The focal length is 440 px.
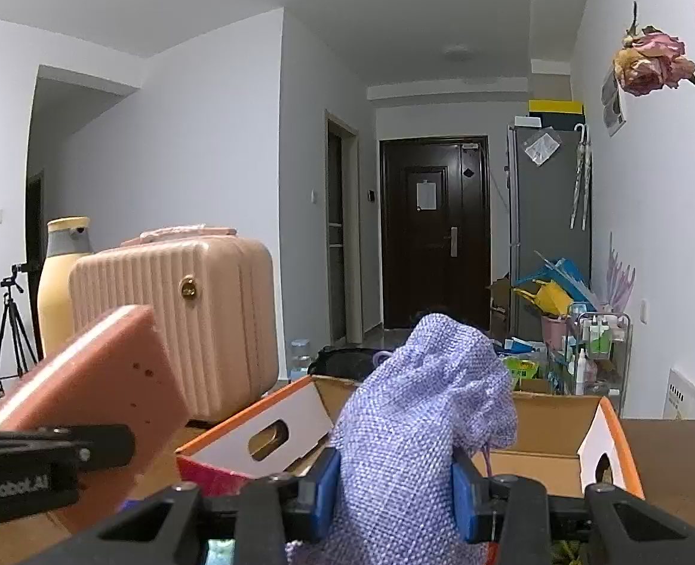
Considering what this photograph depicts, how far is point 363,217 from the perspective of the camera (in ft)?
14.695

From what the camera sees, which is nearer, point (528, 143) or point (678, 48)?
point (678, 48)

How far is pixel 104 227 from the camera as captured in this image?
11.203ft

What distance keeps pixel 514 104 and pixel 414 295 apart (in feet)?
7.957

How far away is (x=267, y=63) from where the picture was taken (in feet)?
9.211

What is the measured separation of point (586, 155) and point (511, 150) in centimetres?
51.7

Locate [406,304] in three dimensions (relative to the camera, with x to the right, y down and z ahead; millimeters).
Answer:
(664, 249, 4962)

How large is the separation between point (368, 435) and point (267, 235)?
2.850m

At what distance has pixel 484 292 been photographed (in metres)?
4.665

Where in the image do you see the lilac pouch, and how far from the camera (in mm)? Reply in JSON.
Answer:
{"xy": [423, 430], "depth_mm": 126}

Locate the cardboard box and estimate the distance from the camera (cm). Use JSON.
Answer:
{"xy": [611, 436], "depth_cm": 30.8}

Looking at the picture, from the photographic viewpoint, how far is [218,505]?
0.087 m

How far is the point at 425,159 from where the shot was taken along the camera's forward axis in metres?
4.747

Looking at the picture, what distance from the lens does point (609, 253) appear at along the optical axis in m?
2.153

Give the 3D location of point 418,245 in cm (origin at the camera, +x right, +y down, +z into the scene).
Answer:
(77.5, -41.1, 485.1)

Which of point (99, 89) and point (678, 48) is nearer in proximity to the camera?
point (678, 48)

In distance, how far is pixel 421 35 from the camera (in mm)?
3305

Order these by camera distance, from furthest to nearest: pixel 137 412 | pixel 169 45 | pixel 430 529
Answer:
1. pixel 169 45
2. pixel 137 412
3. pixel 430 529

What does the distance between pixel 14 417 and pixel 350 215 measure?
4154 millimetres
